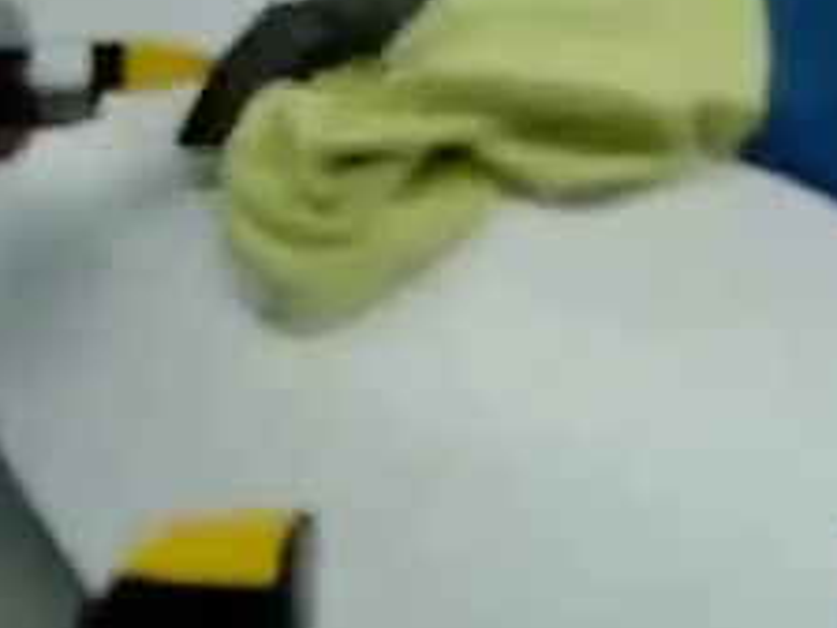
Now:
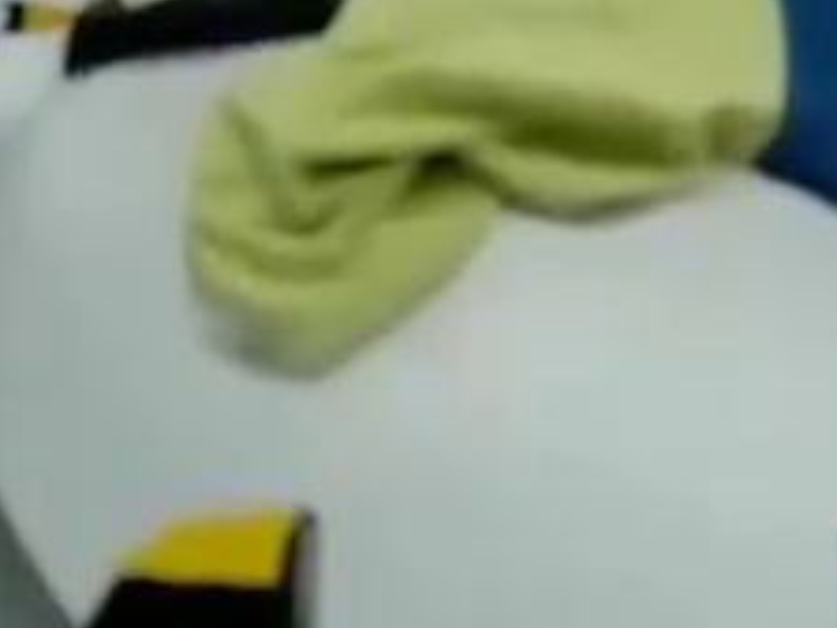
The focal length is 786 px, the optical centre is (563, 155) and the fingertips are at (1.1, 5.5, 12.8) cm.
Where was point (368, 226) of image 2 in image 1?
[377, 207]
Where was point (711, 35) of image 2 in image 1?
[702, 39]
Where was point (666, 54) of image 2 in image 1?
[660, 56]
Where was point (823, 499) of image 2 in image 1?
[811, 482]
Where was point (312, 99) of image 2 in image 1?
[326, 93]
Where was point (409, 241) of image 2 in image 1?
[414, 221]
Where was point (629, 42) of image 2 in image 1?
[626, 46]
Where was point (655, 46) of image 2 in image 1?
[650, 49]
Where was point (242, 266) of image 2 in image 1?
[261, 240]
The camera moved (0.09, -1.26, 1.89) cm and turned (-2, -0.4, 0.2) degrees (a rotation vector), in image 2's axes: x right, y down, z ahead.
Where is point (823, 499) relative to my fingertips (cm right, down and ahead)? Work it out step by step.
Match in image 1: (811, 482)
Lens distortion: too large to triangulate
Estimated depth ≈ 17.5 cm
Right of the camera ≈ 6.5 cm
Down from the camera ≈ 8.6 cm
Offset = (right, down, depth) - fingertips = (6.5, 8.6, 17.5) - (1.1, 5.5, 12.8) = (5.4, 3.1, 4.7) cm
Would closing now pinch that exact spot? no
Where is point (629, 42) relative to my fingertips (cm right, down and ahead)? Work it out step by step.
Match in image 1: (626, 46)
Lens distortion: small
Corrected for the turn = (626, 46) rotated by (2, 0.4, -0.2) degrees = (631, 18)
Parallax in y = 18 - 42 = -24 px
Pixels from centre = 18 - 155 = -137 px
Depth = (focal length * move down - pixels from centre * move ahead) / parallax = (786 * (-1.26) - (-137) * 1.89) / (-24) = (-990.36 - (-258.93)) / (-24) = -731.43 / (-24) = 30.5 cm
Right of the camera = (x - centre x) * depth / focal length = (629 - 563) * 30.5 / 786 = 2.6 cm
Down from the camera = (y - centre y) * depth / focal length = (42 - 155) * 30.5 / 786 = -4.4 cm
Offset = (right, down, depth) - fingertips = (2.6, -4.4, 30.5) - (1.1, 5.5, 12.8) = (1.5, -9.9, 17.7) cm
Would closing now pinch that exact spot? no
